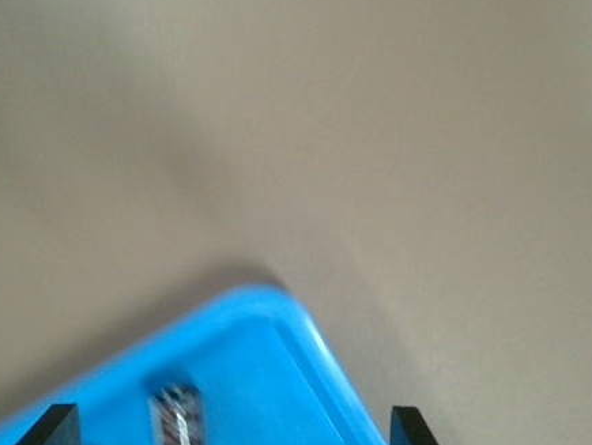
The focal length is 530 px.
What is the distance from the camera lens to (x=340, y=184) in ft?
1.073

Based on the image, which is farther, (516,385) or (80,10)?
(516,385)

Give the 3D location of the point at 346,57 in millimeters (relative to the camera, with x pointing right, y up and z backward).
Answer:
(30, 99, -320)

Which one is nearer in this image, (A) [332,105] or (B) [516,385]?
(A) [332,105]

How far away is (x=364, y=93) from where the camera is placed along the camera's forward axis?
32.4cm

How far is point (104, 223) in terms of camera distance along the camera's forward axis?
31.2 cm

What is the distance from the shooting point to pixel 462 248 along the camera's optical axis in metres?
0.340

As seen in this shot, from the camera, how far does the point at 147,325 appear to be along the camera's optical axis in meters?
0.321

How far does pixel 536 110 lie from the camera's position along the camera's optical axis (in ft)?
1.107

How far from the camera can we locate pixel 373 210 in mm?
331

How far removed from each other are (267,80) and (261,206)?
2.95 inches

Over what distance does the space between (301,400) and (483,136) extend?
7.94 inches

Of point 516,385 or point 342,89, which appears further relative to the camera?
point 516,385

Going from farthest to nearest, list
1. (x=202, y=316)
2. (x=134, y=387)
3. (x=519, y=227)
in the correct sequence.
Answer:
(x=519, y=227)
(x=134, y=387)
(x=202, y=316)

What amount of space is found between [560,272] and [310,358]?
174 millimetres

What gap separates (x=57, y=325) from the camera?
0.315 meters

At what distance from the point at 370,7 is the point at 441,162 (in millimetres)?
103

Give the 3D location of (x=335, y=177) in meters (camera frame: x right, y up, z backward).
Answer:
(0.024, 0.027, -0.326)

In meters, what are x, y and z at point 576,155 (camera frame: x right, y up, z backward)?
(0.177, 0.042, -0.343)

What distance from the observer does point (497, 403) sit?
353 millimetres

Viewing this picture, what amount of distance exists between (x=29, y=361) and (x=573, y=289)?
351 millimetres

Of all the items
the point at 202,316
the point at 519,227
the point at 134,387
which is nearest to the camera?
the point at 202,316

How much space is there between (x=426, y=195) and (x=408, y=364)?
4.31 inches
